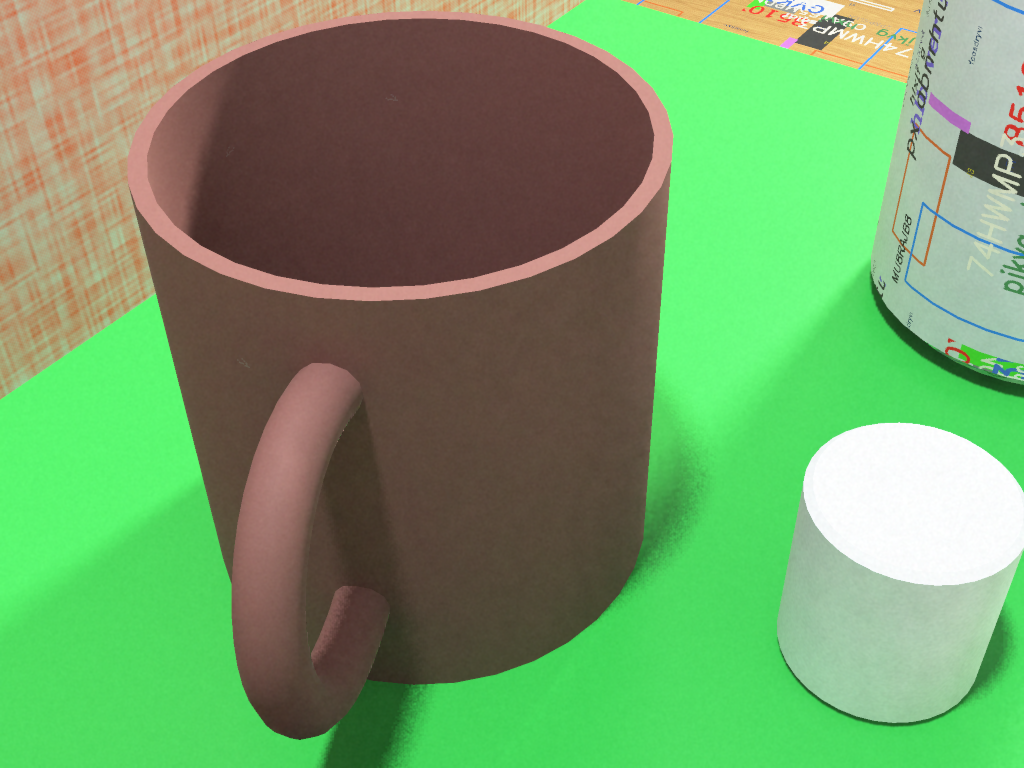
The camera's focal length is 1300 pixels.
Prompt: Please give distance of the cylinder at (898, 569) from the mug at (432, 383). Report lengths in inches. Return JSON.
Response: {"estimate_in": 3}

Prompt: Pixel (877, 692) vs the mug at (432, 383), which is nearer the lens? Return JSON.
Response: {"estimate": "mug at (432, 383)"}

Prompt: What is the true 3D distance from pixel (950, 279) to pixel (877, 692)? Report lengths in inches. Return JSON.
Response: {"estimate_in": 4}

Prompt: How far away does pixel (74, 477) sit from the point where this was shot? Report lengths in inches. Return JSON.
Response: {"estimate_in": 11}

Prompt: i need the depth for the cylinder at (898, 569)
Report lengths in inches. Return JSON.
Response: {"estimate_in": 8}

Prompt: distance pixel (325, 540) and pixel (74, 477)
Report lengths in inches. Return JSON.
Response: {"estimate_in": 3}

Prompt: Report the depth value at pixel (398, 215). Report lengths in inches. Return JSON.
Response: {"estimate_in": 10}

